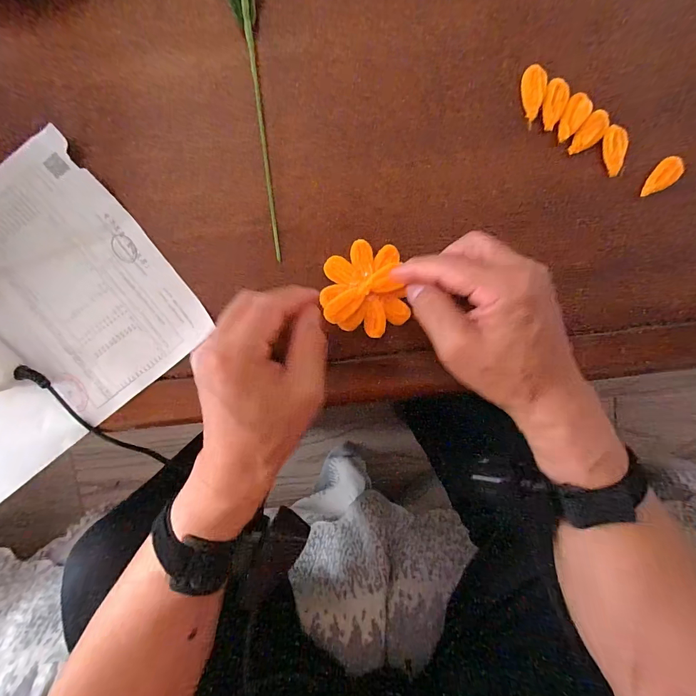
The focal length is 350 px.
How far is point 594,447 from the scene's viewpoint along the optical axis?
22.3 centimetres

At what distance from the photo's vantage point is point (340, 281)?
30.1 centimetres

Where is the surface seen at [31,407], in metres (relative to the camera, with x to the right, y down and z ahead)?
(-0.280, 0.053, 0.314)

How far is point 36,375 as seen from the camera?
30.7 cm

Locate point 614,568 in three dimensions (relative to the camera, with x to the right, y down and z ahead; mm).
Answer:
(175, 144, 232)

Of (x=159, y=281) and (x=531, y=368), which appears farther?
(x=159, y=281)

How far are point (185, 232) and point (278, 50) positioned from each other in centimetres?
16.7

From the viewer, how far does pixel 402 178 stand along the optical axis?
11.92 inches

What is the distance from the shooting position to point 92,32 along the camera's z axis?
0.952 feet

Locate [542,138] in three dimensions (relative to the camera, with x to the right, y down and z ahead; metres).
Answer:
(0.165, -0.177, 0.300)

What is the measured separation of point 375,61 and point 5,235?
0.342 meters

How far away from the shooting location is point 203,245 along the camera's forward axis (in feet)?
1.004

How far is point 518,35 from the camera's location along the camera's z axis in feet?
0.967

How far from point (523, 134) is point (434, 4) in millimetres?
130

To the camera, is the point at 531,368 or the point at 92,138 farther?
the point at 92,138

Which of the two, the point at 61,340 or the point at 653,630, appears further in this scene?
the point at 61,340

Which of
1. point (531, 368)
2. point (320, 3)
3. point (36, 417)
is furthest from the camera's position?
point (36, 417)

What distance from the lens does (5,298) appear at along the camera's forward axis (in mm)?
303

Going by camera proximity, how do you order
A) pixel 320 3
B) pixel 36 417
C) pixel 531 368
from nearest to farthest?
pixel 531 368 < pixel 320 3 < pixel 36 417

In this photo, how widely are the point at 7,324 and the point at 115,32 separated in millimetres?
260

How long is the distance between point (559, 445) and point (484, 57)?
31.3 cm

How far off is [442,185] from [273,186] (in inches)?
5.67

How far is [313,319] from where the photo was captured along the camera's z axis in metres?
0.253
